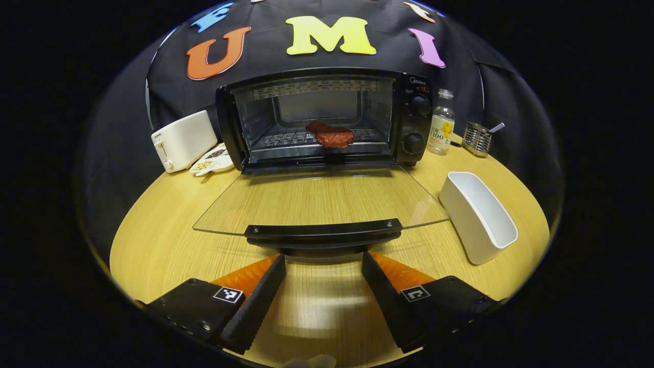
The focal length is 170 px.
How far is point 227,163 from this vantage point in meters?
0.317

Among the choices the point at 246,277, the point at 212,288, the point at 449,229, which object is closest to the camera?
the point at 212,288

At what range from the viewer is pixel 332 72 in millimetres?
170

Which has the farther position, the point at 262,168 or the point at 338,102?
the point at 338,102

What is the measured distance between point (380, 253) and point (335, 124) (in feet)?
1.160

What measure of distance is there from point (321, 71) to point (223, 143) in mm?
480

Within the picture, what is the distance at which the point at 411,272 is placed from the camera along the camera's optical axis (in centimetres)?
9.3

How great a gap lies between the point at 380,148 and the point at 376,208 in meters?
0.121

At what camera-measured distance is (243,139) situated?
9.77 inches

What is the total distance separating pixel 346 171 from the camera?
11.09 inches

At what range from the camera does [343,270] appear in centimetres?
14.0

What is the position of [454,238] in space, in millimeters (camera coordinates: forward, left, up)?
(146, -162, -73)

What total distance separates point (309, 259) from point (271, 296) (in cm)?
6.6

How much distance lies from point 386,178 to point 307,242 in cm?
18.9

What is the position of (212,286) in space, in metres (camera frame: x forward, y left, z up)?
(0.063, 0.069, -0.068)

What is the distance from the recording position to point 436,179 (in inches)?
9.86

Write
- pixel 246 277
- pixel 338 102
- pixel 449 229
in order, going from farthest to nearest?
pixel 338 102, pixel 449 229, pixel 246 277

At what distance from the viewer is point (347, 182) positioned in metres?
0.259

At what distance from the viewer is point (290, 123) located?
0.408 meters

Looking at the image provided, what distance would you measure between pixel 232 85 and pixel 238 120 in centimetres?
7.3

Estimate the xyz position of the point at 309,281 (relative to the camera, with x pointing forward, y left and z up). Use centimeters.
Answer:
(13.1, 1.5, -10.1)

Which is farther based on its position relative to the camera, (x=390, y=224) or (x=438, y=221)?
(x=438, y=221)

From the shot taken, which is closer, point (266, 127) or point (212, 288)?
point (212, 288)
